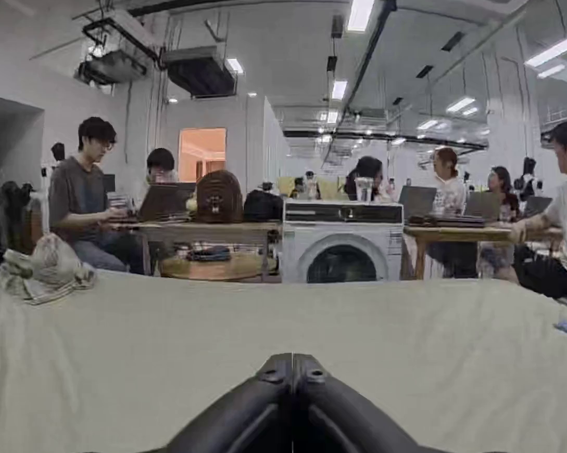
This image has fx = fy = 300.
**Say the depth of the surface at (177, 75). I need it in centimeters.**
Its depth is about 495 centimetres.

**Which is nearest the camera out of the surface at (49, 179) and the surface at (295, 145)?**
the surface at (49, 179)

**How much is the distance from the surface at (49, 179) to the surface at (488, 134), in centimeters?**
Roughly 815 centimetres.

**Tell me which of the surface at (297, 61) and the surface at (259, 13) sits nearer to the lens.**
That's the surface at (259, 13).

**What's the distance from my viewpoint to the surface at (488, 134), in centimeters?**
551 centimetres, roughly.

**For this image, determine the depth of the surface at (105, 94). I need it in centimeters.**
Depth: 508 centimetres.

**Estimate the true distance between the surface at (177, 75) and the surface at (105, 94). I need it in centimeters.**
roughly 169 centimetres

